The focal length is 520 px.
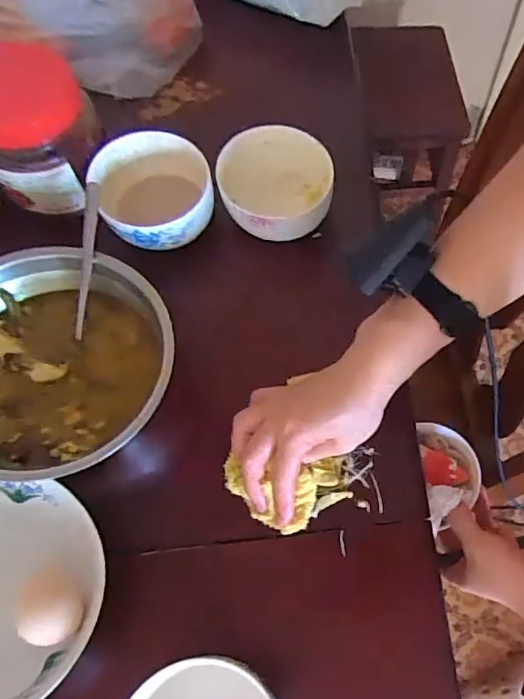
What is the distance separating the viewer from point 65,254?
0.494m

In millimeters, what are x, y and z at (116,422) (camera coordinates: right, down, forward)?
(-110, 68, 456)

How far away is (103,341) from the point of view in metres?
0.494

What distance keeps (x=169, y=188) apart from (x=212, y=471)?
0.289 m

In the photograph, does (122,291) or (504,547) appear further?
(122,291)

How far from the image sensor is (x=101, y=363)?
0.482 meters

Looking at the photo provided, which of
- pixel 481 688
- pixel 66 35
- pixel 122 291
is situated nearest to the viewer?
pixel 122 291

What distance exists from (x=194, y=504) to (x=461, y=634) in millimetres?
890

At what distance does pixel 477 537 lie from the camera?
1.332 ft

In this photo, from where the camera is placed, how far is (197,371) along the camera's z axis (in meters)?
0.547

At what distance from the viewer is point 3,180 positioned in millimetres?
551

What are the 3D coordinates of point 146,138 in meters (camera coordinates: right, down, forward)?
(-0.092, -0.184, 0.554)

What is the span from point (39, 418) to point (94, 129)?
269mm

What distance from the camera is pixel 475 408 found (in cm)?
72.9

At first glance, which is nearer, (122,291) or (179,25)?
(122,291)

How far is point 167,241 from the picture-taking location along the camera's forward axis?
1.733 feet

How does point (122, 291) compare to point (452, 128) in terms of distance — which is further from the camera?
point (452, 128)

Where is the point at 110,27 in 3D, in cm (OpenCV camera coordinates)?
(-13.3, -30.9, 62.6)

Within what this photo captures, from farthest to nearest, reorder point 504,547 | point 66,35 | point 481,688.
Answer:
point 481,688
point 66,35
point 504,547

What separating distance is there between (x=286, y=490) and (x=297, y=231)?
0.252 m

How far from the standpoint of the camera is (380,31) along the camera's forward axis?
1198mm

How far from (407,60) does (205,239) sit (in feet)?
2.703

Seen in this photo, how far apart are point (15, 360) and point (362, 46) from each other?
0.958 m
